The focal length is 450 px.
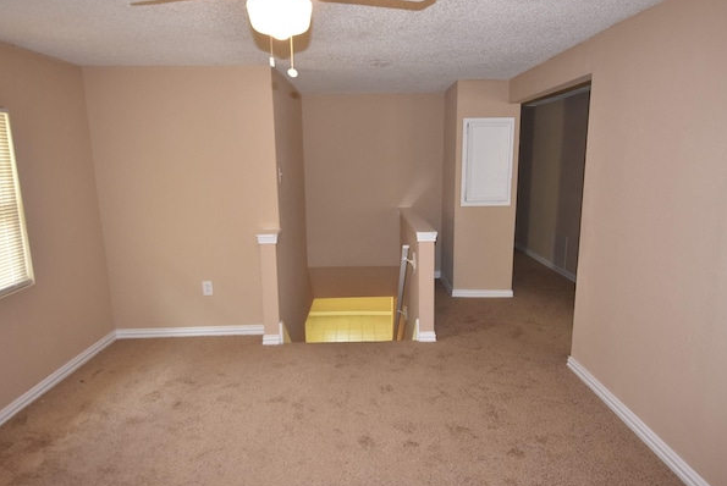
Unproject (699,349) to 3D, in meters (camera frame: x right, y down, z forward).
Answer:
(1.49, 0.47, 2.00)

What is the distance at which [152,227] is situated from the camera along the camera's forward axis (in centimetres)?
372

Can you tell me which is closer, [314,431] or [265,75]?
[314,431]

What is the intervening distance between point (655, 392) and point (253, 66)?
3433mm

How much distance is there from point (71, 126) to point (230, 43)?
1439 mm

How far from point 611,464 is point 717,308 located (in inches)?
35.7

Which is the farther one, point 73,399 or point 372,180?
point 372,180

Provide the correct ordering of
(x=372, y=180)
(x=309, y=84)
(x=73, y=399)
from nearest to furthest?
(x=73, y=399) < (x=309, y=84) < (x=372, y=180)

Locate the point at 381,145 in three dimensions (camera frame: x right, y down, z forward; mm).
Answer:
(221, -1183, 5470)

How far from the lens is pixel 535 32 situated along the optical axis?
8.82 feet

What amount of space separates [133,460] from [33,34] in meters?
2.42

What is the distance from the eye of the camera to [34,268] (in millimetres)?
2867

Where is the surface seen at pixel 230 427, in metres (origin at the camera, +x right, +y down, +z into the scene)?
(-0.76, 1.05, 2.55)

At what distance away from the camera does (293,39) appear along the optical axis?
286cm

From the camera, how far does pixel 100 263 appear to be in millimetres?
3650

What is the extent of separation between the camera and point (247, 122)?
3.62m

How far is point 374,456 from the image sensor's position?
90.0 inches

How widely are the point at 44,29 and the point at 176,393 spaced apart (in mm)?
2283

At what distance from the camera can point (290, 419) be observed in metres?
2.62

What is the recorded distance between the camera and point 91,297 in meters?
3.51

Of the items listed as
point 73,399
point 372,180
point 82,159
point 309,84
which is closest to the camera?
point 73,399

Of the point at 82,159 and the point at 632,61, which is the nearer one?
the point at 632,61

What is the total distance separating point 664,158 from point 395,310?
3.91 metres
